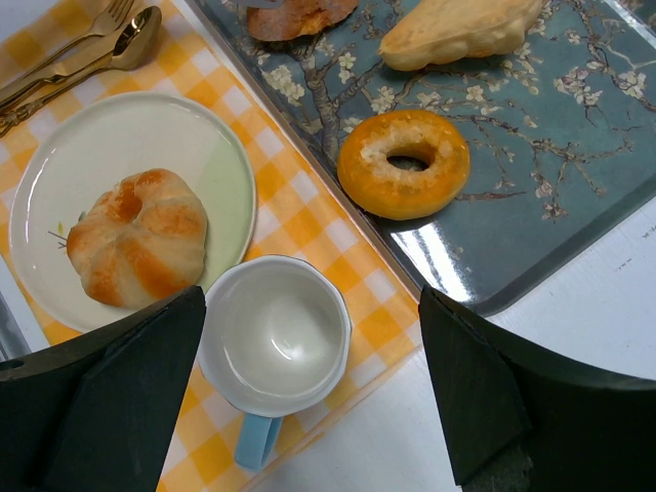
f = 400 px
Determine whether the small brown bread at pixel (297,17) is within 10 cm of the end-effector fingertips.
Nope.

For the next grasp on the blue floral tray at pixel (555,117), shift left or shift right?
Right.

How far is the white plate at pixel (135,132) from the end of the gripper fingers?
28.6 cm.

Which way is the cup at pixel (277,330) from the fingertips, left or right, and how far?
2.8 cm to the left.

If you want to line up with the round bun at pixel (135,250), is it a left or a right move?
Left.

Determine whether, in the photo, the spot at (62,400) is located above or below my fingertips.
Below.

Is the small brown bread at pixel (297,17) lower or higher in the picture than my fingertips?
Higher.

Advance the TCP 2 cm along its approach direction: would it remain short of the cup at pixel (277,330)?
Yep.

